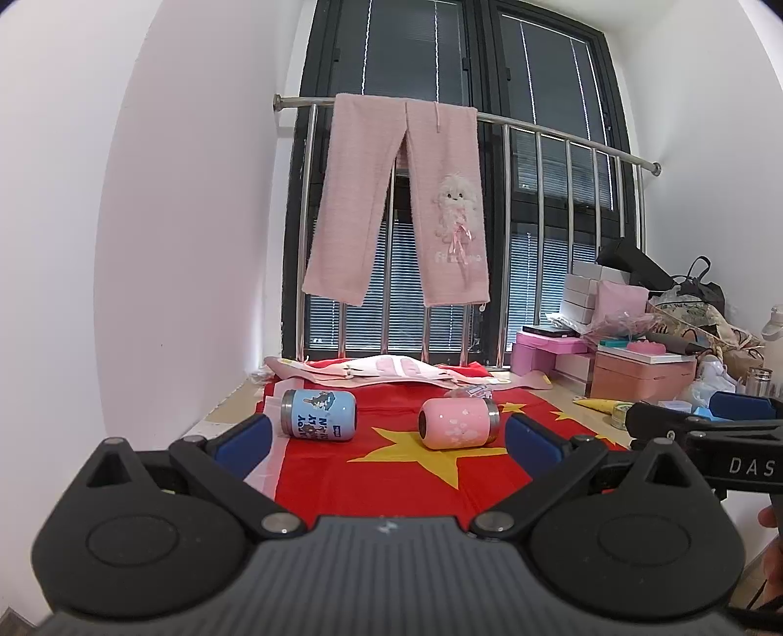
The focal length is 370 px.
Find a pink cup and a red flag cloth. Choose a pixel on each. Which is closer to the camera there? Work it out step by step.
Pink cup: at (449, 422), depth ≈ 50.4 cm
Red flag cloth: at (324, 478), depth ≈ 42.5 cm
Comparison: 42.5 < 50.4
Closer to the camera: red flag cloth
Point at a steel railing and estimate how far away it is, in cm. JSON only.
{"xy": [281, 102], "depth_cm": 94.7}
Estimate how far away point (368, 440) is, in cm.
55.6
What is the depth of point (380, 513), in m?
0.352
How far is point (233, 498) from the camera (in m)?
0.065
